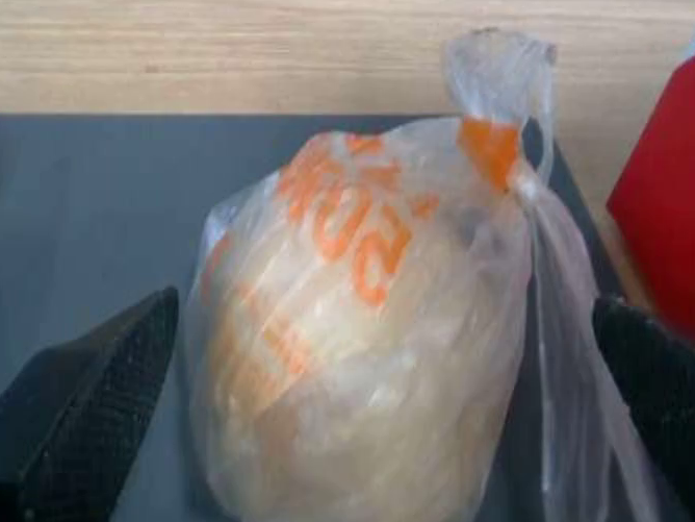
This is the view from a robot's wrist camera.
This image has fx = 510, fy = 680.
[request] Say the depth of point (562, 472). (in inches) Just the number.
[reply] 5.4
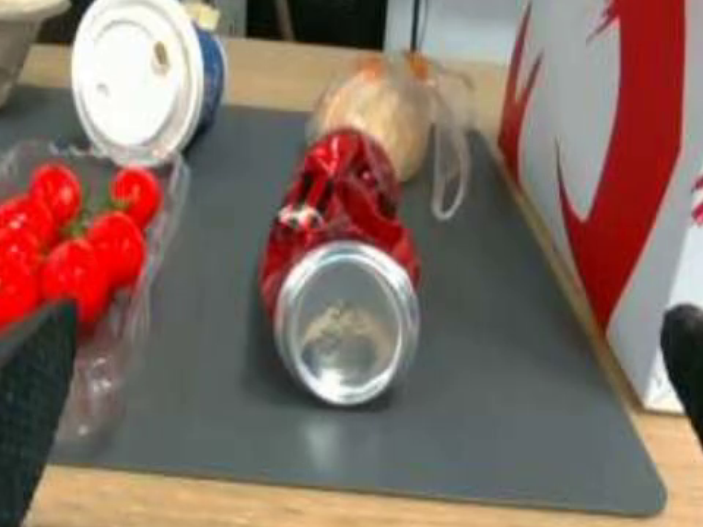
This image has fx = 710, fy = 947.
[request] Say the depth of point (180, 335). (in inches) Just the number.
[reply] 12.6
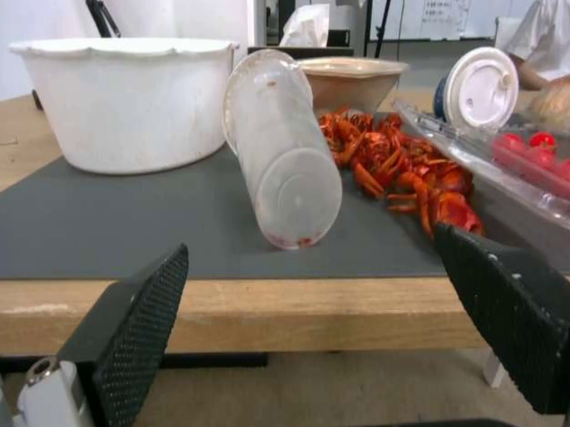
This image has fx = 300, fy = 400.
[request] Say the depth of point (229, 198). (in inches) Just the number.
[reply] 10.3
